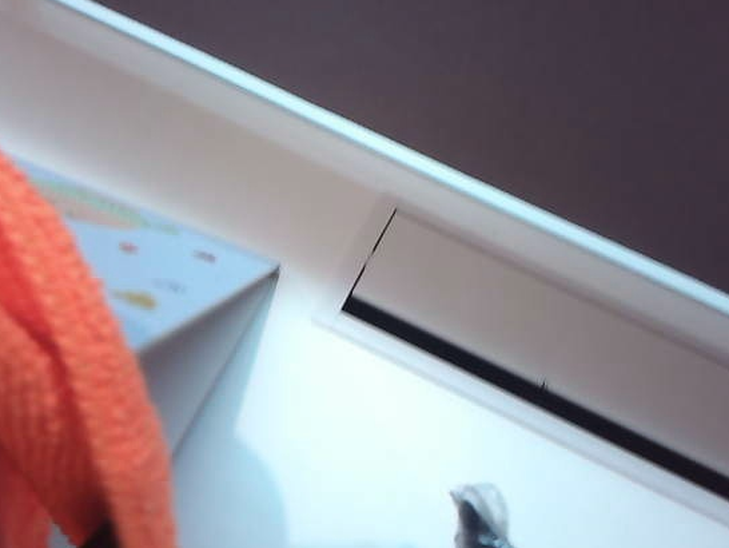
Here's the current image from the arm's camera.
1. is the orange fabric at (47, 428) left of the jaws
yes
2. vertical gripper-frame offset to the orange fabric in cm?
Should be 1.9 cm up.
